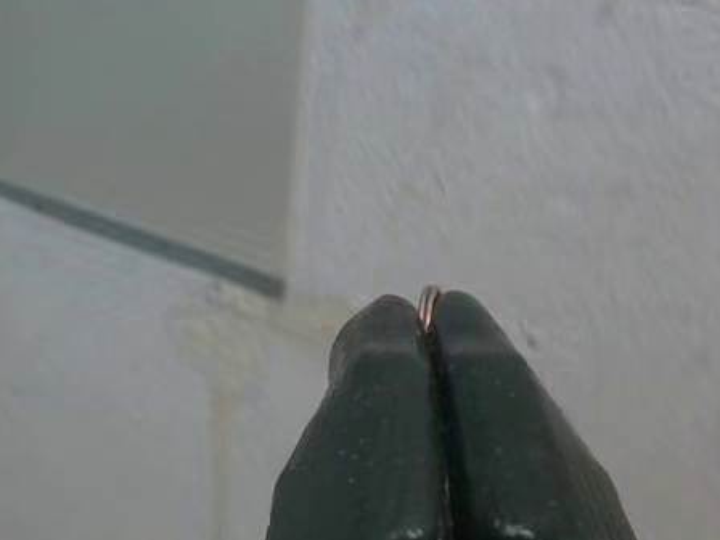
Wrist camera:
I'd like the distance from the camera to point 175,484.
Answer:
approximately 335 millimeters
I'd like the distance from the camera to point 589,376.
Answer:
approximately 214 millimeters
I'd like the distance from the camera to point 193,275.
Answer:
approximately 288 millimeters
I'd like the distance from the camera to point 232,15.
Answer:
approximately 239 millimeters
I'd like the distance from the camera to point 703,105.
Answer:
approximately 179 millimeters
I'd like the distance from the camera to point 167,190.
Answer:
approximately 280 millimeters
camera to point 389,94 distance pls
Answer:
approximately 219 millimeters
